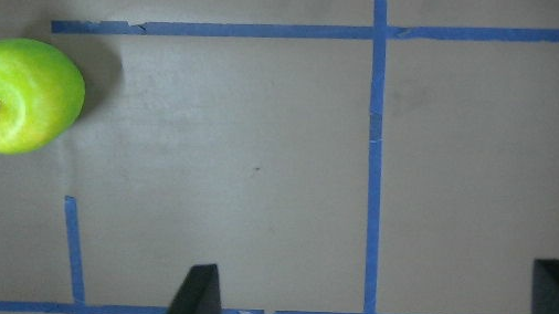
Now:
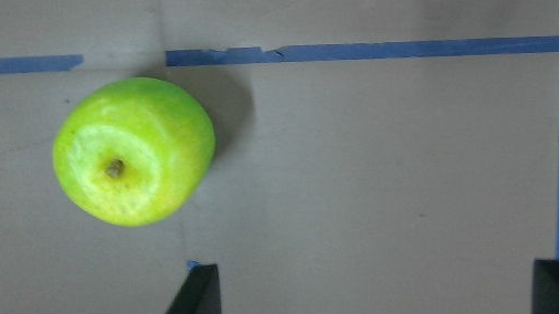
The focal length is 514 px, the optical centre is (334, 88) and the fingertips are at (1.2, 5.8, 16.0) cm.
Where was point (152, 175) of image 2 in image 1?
[18, 111]
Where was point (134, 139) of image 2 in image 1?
[4, 82]
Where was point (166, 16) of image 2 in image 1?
out of view
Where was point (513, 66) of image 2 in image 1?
[331, 49]
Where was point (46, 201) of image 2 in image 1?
out of view
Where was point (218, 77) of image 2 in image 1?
[93, 44]
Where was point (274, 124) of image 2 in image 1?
[138, 85]
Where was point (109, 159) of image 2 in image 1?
out of view
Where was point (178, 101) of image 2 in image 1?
[46, 56]
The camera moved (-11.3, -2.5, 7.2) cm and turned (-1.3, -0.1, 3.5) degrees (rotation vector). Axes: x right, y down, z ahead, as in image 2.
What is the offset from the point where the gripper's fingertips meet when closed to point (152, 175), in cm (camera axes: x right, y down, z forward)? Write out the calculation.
Same point in image 1: (18, 111)
Lens distortion: small
With the camera's turn undone = (18, 111) rotated by (1.3, 0.1, -3.5) degrees = (21, 118)
Shift in x = 21 - 152 = -131 px
Pixels from centre = 21 - 334 = -313 px
Depth = (focal length · move right - pixels from centre · move ahead) / shift = (514 · (-11.3) - (-313) · 7.2) / (-131) = (-5808.2 - (-2253.6)) / (-131) = -3554.6 / (-131) = 27.1 cm
Right of the camera = (x - centre x) · depth / focal length = (152 - 334) · 27.1 / 514 = -9.6 cm
Down from the camera = (y - centre y) · depth / focal length = (175 - 88) · 27.1 / 514 = 4.6 cm
From the fingertips = (right, down, depth) - fingertips = (-9.6, 4.6, 27.1) - (1.2, 5.8, 16.0) = (-10.8, -1.2, 11.1) cm
Between the fingers? no
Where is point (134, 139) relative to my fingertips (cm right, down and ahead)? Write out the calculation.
Same point in image 1: (4, 82)
Lens distortion: small
With the camera's turn undone = (4, 82) rotated by (1.3, 0.1, -3.5) degrees = (5, 90)
Shift in x = 5 - 134 = -129 px
Pixels from centre = 5 - 334 = -329 px
Depth = (focal length · move right - pixels from centre · move ahead) / shift = (514 · (-11.3) - (-329) · 7.2) / (-129) = (-5808.2 - (-2368.8)) / (-129) = -3439.4 / (-129) = 26.7 cm
Right of the camera = (x - centre x) · depth / focal length = (134 - 334) · 26.7 / 514 = -10.4 cm
Down from the camera = (y - centre y) · depth / focal length = (139 - 88) · 26.7 / 514 = 2.6 cm
From the fingertips = (right, down, depth) - fingertips = (-10.4, 2.6, 26.7) - (1.2, 5.8, 16.0) = (-11.6, -3.2, 10.7) cm
Between the fingers? no
